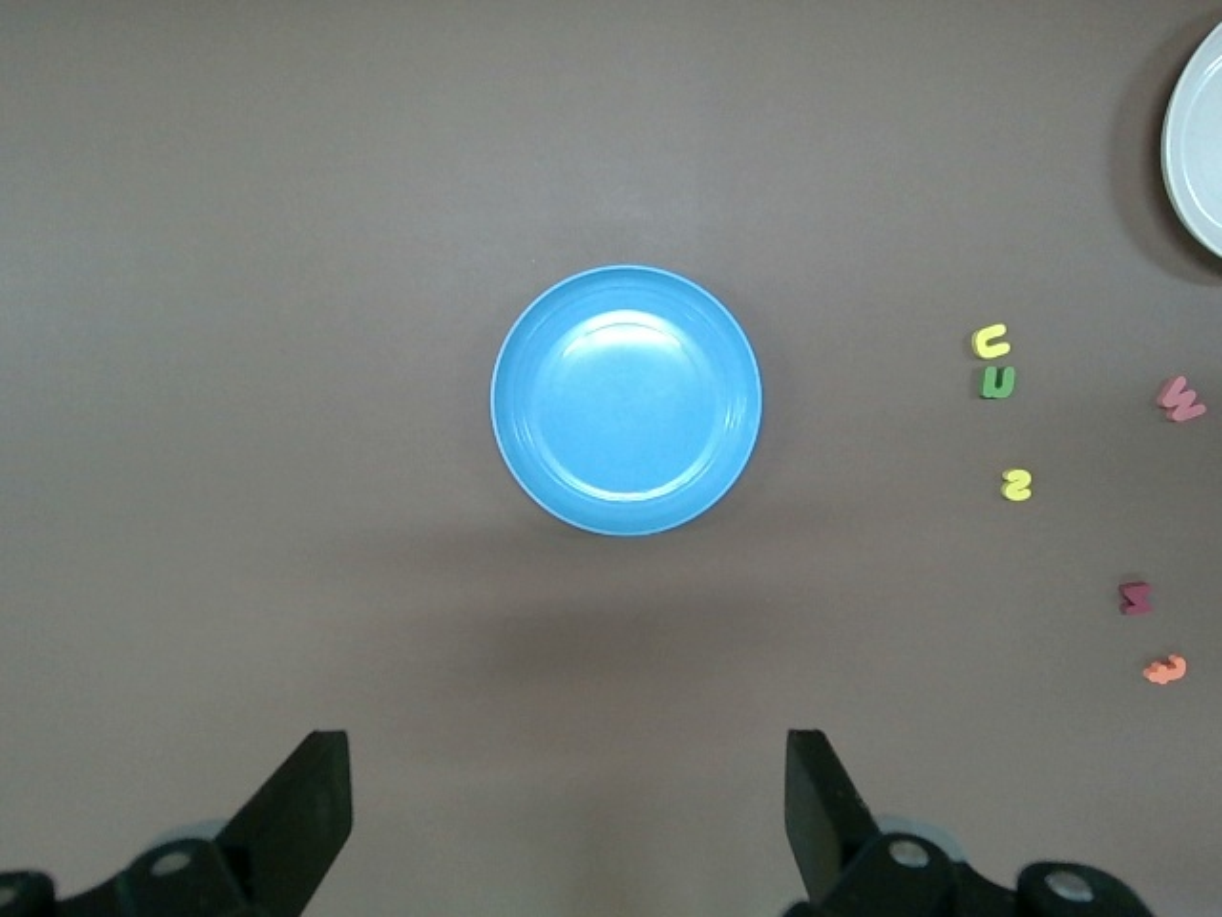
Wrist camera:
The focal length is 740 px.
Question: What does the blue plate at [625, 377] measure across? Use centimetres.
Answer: around 19.6 centimetres

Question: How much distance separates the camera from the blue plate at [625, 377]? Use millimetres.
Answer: around 555 millimetres

